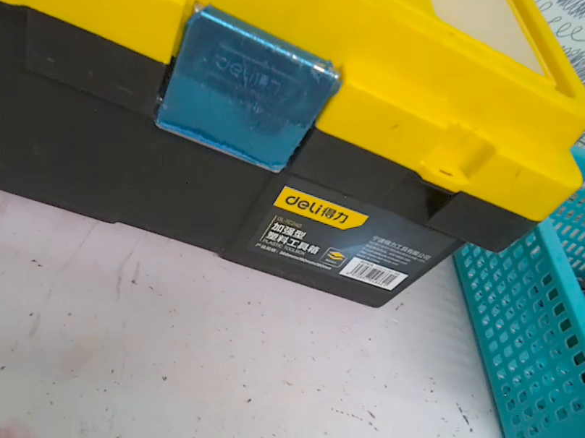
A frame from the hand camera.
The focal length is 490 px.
**How far is the yellow-lidded black toolbox located at (168, 29) located from the spot at pixel (268, 379)?**
A straight line from the yellow-lidded black toolbox located at (168, 29) to the spot at pixel (268, 379) would be 0.189m long.

**Say the depth of the yellow-lidded black toolbox located at (168, 29).**
The camera's distance to the yellow-lidded black toolbox located at (168, 29) comes out to 0.191m.

**The spot at pixel (404, 81) — depth?**
Looking through the camera, the spot at pixel (404, 81) is about 0.221m away.

**How far are the spot at pixel (518, 361) and the spot at pixel (97, 259) from each other?**
The segment joining the spot at pixel (518, 361) and the spot at pixel (97, 259) has a length of 0.287m.

**Using depth, how far is the spot at pixel (109, 79) from the spot at pixel (404, 81)?**
The spot at pixel (109, 79) and the spot at pixel (404, 81) are 0.126m apart.

